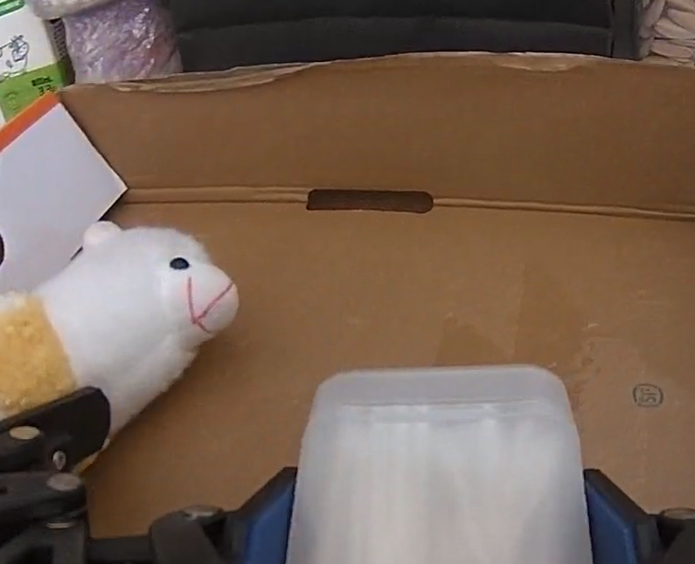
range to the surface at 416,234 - 262 millimetres.
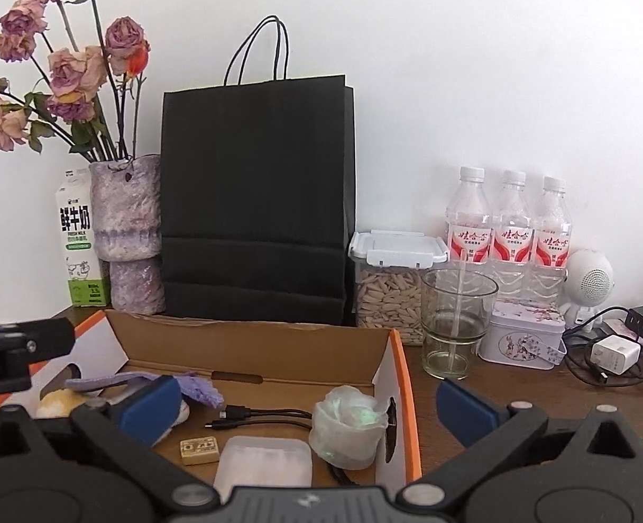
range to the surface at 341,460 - 263 millimetres.
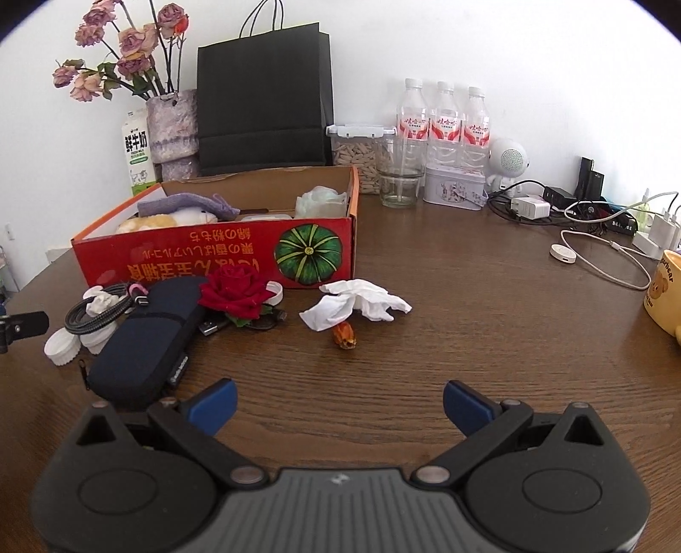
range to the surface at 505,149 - 489 millimetres.
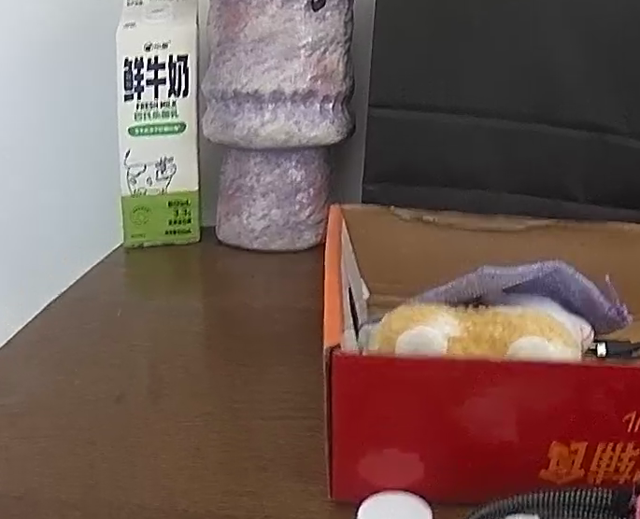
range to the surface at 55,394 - 367 millimetres.
